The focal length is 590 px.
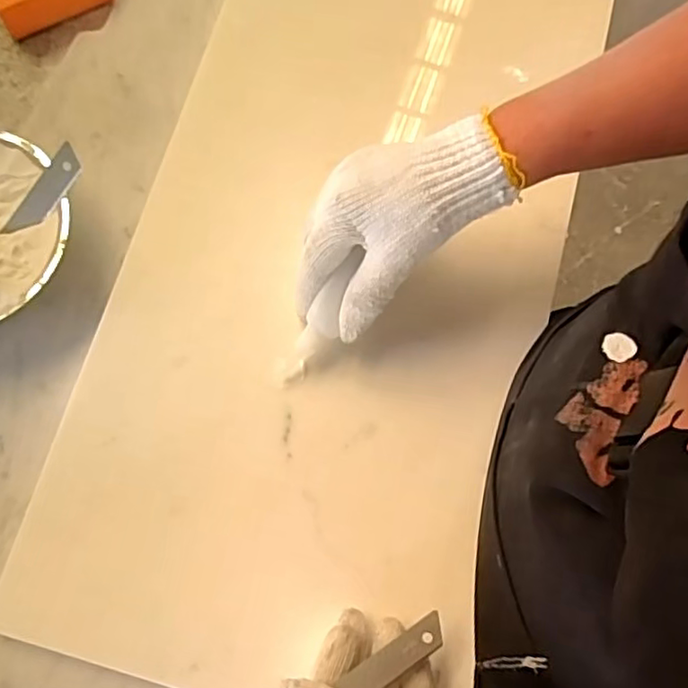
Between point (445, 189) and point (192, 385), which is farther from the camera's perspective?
point (192, 385)

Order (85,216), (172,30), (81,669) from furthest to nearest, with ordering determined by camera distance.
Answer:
(172,30) → (85,216) → (81,669)

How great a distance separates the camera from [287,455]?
0.39m

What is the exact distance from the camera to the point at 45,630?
13.47 inches

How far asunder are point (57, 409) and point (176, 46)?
308mm

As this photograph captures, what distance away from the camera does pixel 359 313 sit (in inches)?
15.05

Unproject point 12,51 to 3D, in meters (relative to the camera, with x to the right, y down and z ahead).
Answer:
(-0.272, -0.238, 0.483)

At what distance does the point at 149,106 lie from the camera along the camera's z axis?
468 millimetres

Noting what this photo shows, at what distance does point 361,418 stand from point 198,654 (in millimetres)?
184

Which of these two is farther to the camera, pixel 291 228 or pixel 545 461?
pixel 291 228

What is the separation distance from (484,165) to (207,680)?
0.34 metres

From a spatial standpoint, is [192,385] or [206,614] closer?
[206,614]

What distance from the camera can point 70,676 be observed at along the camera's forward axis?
1.127ft

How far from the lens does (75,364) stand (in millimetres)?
403

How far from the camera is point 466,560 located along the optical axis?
0.38 meters

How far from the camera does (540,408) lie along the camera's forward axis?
332 mm

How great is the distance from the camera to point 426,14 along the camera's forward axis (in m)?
0.53

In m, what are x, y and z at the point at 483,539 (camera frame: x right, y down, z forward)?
(0.086, 0.122, 0.367)

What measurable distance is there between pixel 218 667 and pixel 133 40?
47.7cm

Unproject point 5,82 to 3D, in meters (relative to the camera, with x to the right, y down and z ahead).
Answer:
(-0.274, -0.211, 0.476)

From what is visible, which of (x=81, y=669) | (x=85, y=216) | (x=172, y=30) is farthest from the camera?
(x=172, y=30)

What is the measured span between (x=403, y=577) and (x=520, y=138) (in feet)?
0.89

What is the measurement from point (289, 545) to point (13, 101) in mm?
410
